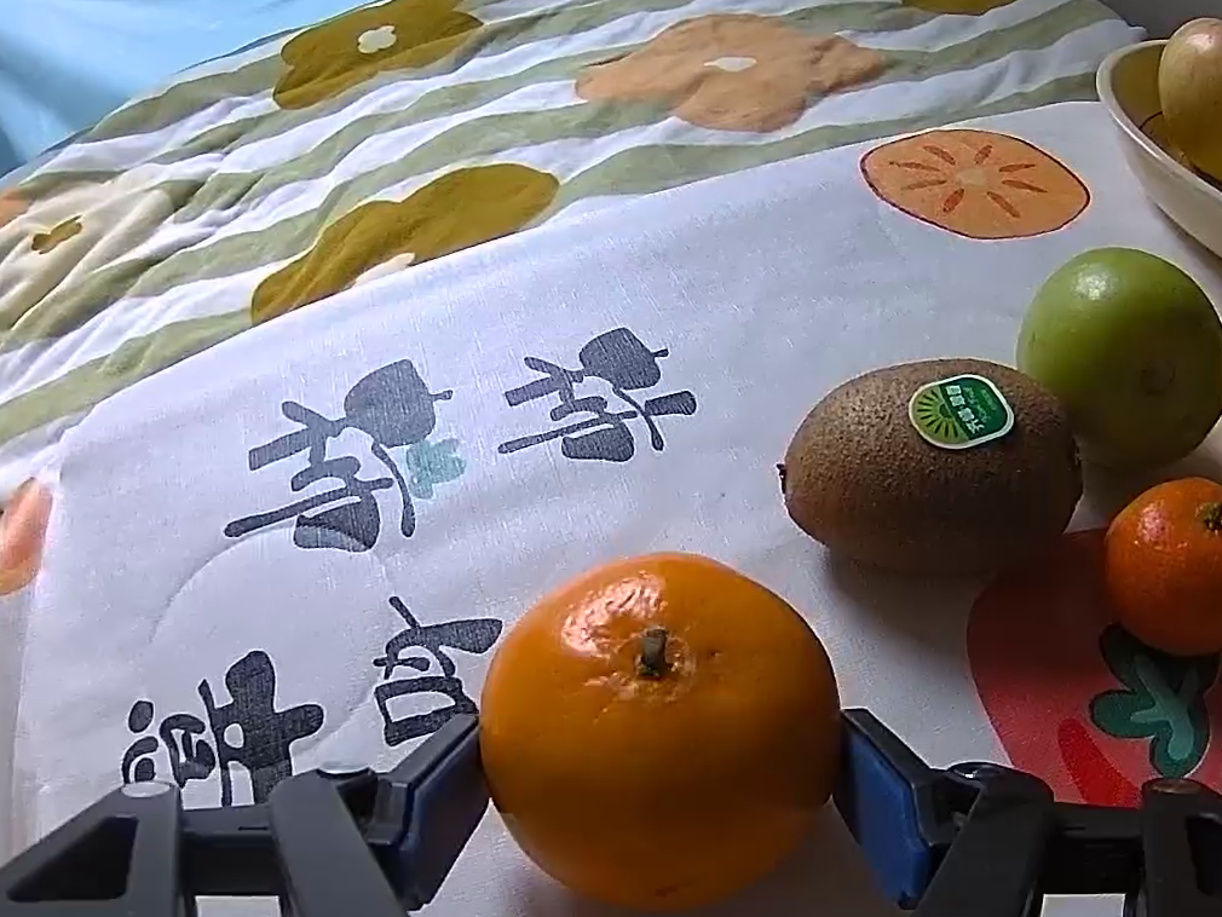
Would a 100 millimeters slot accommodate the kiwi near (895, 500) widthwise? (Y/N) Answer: Y
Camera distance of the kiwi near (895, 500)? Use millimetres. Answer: 177 millimeters
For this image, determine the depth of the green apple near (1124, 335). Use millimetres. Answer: 180 millimeters
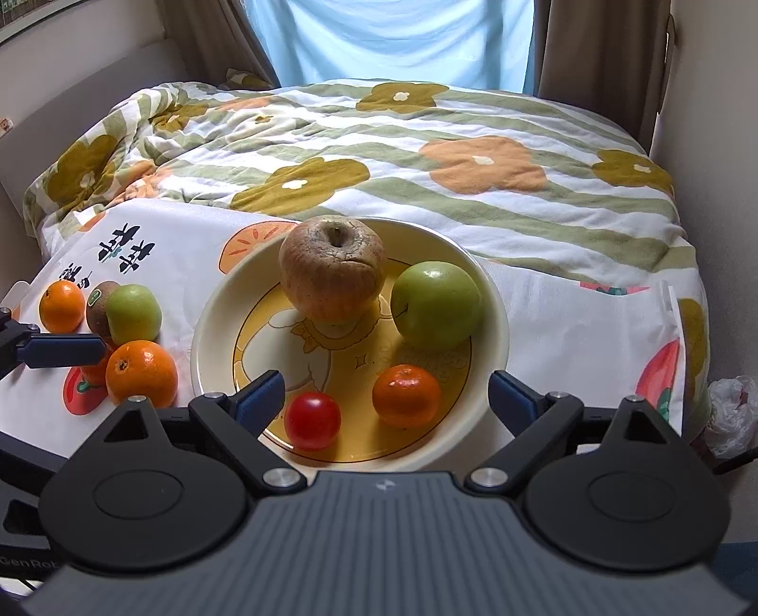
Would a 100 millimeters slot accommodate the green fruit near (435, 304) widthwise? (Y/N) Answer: Y
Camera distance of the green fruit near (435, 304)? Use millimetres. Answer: 197 millimeters
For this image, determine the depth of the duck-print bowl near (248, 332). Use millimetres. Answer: 246 millimeters
